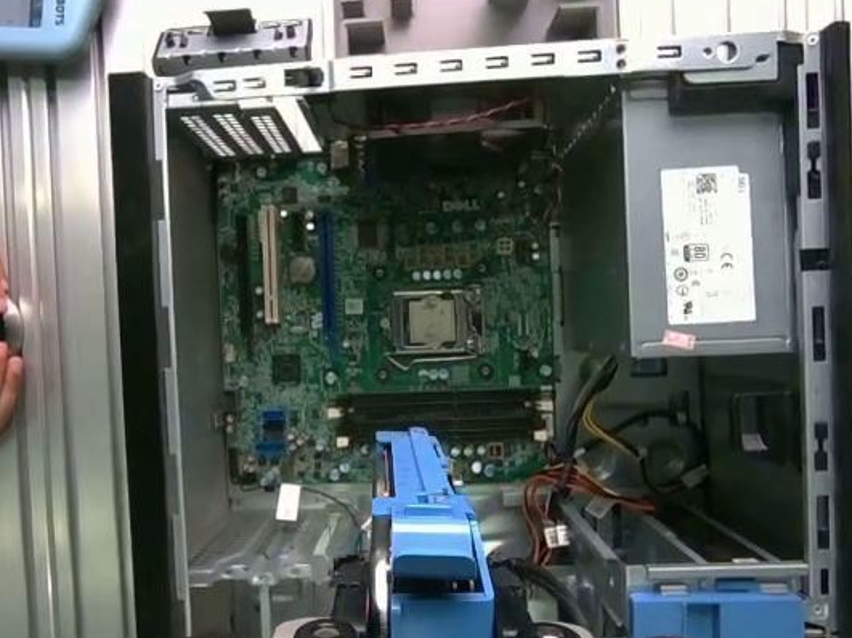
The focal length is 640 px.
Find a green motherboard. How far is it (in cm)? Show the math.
Position in the image: (389, 271)
Edges: (223, 314), (553, 307)
Apparent size = sqrt((553 - 223)^2 + (314 - 307)^2) = 330 px
Physical size: about 24.6 cm
Depth = focal length * physical size / apparent size = 640 * 24.6 / 330 = 47.7 cm
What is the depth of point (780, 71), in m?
0.301
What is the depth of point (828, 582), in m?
0.307
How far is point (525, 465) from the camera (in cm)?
46.7
